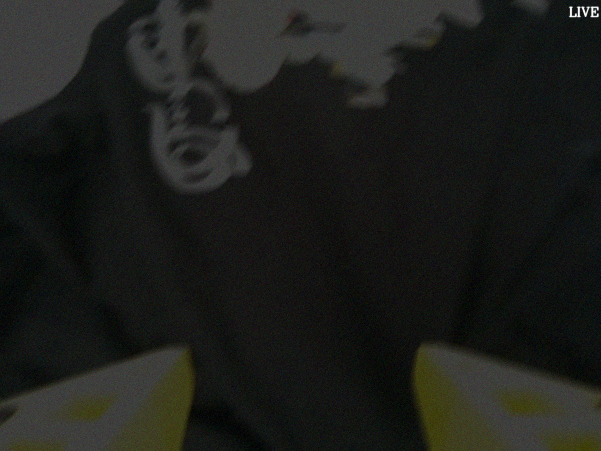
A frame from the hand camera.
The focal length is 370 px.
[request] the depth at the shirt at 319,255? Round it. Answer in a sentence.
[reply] In this image, the depth of the shirt at 319,255 is roughly 19 cm.
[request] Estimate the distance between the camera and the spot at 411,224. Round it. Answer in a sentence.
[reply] The estimated depth of the spot at 411,224 from the camera is 18 cm.
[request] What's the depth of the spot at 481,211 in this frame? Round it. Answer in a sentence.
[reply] Relative to the camera, the spot at 481,211 sits at a depth of 17 cm.
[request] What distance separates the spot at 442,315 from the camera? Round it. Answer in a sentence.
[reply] The depth of the spot at 442,315 is 17 cm.
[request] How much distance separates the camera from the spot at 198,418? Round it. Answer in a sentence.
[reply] Measured from the camera, the spot at 198,418 is 18 cm away.
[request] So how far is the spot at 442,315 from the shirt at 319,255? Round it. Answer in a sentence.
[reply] The distance from the spot at 442,315 to the shirt at 319,255 is 6 cm.
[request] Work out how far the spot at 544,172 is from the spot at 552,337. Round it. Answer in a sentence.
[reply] The straight-line distance between the spot at 544,172 and the spot at 552,337 is 8 cm.
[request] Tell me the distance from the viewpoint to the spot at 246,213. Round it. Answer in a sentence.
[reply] The range from the camera to the spot at 246,213 is 20 cm.
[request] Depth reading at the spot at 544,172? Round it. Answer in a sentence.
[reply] From where the picture was taken, the spot at 544,172 is about 17 cm away.
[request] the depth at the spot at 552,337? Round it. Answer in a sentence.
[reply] The spot at 552,337 is at a depth of 17 cm.
